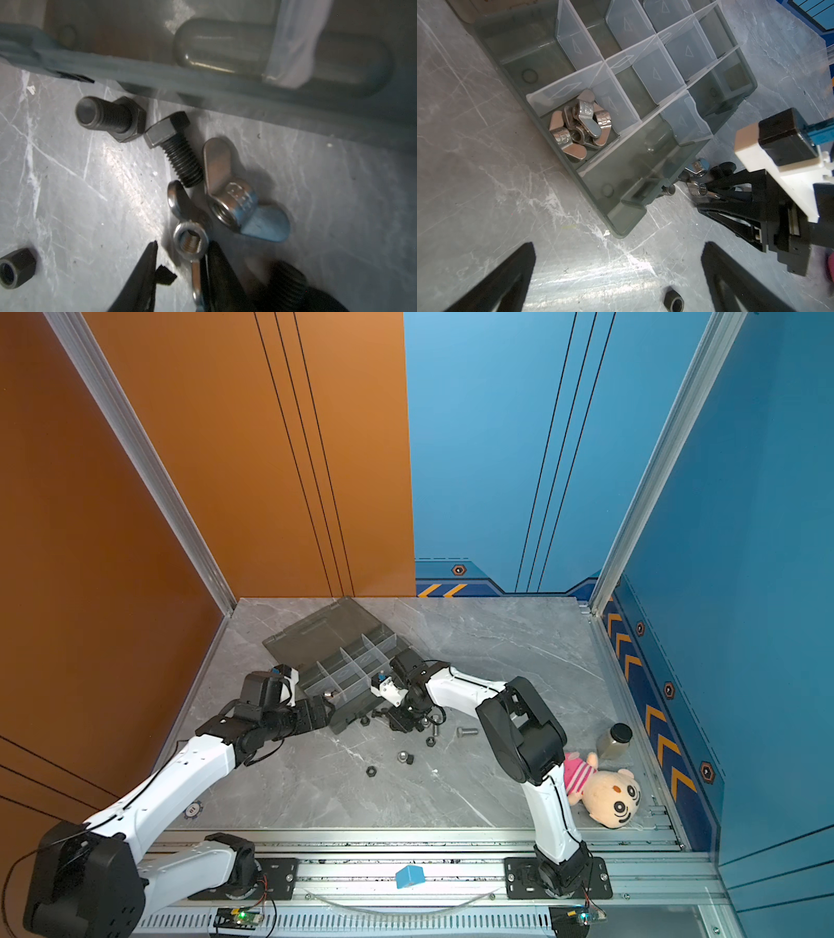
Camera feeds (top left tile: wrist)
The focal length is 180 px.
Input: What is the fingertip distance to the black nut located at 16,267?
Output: 117 millimeters.
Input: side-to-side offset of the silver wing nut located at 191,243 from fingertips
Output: Right 5 millimeters.
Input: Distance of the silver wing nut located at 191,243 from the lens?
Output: 85 millimeters.
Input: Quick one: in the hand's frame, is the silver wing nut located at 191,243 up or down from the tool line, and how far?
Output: Up 12 millimeters.
